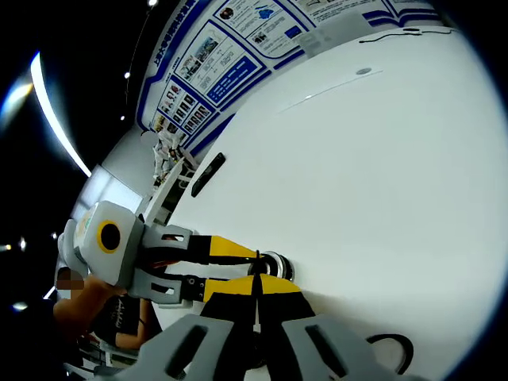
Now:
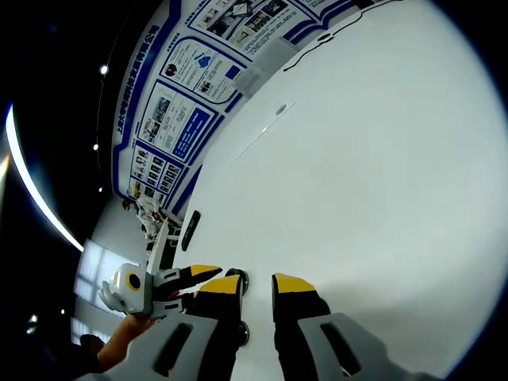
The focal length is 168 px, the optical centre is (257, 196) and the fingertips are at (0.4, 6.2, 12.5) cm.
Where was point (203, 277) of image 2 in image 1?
[224, 260]
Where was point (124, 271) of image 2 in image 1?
[97, 218]
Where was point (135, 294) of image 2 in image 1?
[107, 256]
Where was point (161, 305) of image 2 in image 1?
[146, 280]
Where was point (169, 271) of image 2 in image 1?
[173, 230]
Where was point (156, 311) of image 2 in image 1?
[137, 287]
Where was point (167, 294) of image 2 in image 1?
[156, 260]
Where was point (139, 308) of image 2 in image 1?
[110, 279]
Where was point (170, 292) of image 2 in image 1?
[163, 259]
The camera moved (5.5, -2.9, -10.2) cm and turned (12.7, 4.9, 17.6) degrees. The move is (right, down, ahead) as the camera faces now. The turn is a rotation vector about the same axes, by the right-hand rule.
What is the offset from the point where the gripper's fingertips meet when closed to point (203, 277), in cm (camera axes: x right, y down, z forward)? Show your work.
Match in image 1: (224, 260)
Lens distortion: too large to triangulate
Estimated depth ~ 22.4 cm
Right of the camera ~ -8.1 cm
Down from the camera ~ 12.2 cm
Offset = (right, down, depth) - fingertips = (-8.1, 12.2, 22.4) - (0.4, 6.2, 12.5) = (-8.5, 6.0, 9.9) cm
If I closed now, would that point be between the fingertips? no
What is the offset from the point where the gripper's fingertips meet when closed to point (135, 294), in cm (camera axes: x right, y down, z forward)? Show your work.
Match in image 1: (107, 256)
Lens distortion: large, but it has little effect on this depth
With the camera's turn undone = (107, 256) rotated by (-12.7, -4.9, -17.6) degrees = (91, 369)
Shift in y = 369 - 294 = 75 px
Pixels from centre = 369 - 196 = 173 px
Depth = (focal length * move down - pixels from centre * move ahead) / shift = (168 * (-2.9) - 173 * (-10.2)) / 75 = (-487.2 - (-1764.6)) / 75 = 1277.4 / 75 = 17.0 cm
Right of the camera ~ -18.2 cm
Down from the camera ~ 14.6 cm
Offset = (right, down, depth) - fingertips = (-18.2, 14.6, 17.0) - (0.4, 6.2, 12.5) = (-18.6, 8.4, 4.5) cm
If I closed now, would that point be between the fingertips? no
